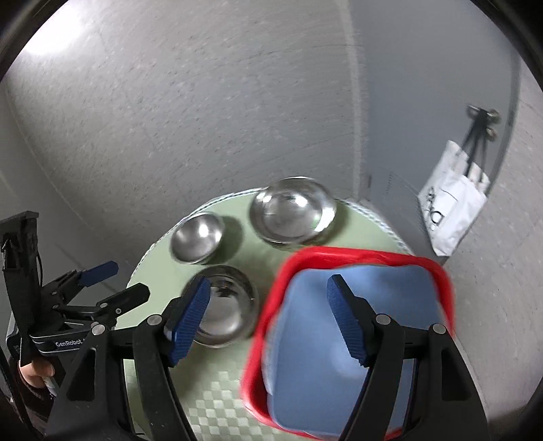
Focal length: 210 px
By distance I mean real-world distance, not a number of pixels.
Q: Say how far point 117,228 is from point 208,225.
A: 40.9 in
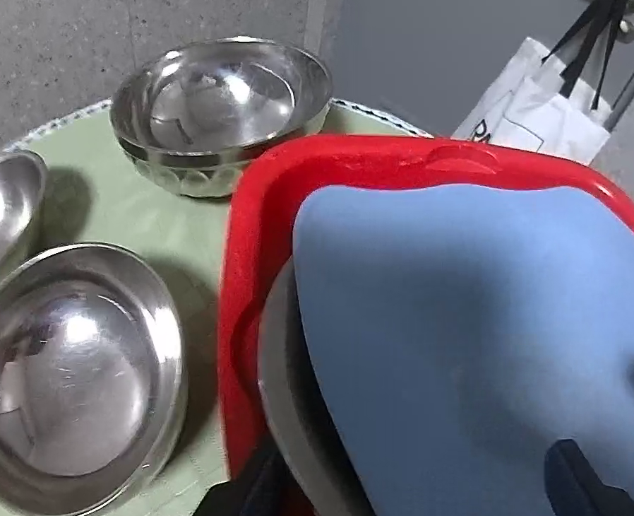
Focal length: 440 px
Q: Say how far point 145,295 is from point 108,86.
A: 29.5 in
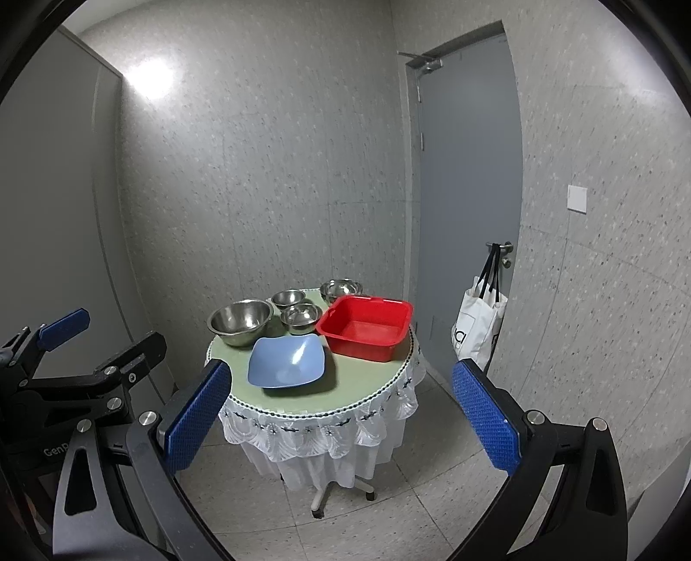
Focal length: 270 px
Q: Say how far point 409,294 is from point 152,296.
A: 72.4 in
